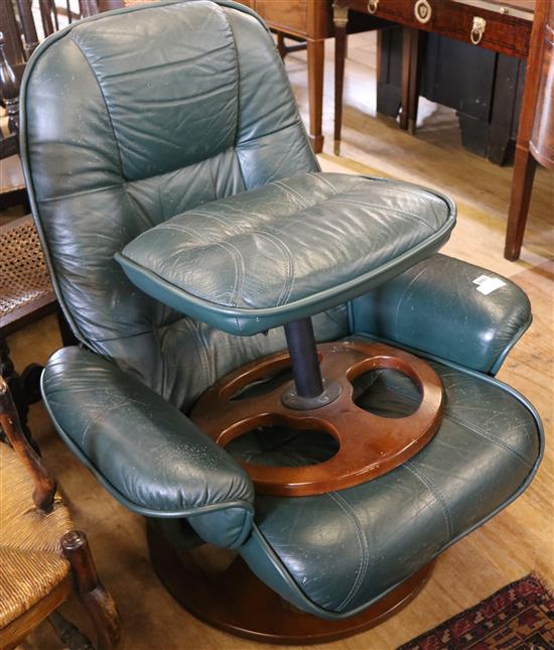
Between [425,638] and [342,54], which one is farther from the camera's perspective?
[342,54]

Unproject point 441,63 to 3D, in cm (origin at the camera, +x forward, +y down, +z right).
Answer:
(327, -108, 68)

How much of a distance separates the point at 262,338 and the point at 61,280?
1.33 feet

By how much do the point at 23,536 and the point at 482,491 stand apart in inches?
28.1

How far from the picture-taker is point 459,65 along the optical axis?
10.4 ft

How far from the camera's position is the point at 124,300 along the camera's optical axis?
4.57 feet

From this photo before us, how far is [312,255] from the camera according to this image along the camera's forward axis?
1107mm

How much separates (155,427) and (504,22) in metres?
1.73

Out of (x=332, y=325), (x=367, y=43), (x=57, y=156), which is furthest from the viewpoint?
(x=367, y=43)

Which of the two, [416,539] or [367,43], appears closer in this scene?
[416,539]

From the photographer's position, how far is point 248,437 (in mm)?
1454

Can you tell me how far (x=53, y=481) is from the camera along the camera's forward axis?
119 cm

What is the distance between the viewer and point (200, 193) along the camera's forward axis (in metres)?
1.48

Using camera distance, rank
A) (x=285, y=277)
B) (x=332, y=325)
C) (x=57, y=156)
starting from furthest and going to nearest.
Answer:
(x=332, y=325)
(x=57, y=156)
(x=285, y=277)

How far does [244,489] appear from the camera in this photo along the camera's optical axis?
111cm

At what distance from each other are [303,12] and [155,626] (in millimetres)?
2290

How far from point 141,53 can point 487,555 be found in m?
1.16

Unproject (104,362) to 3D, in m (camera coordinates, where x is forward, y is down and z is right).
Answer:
(1.33, 0.06, -0.29)

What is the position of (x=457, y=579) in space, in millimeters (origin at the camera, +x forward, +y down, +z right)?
(1533, 495, 351)

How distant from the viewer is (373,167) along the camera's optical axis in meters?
3.18

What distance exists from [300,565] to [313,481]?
0.14m

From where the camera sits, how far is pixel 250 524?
3.75 feet
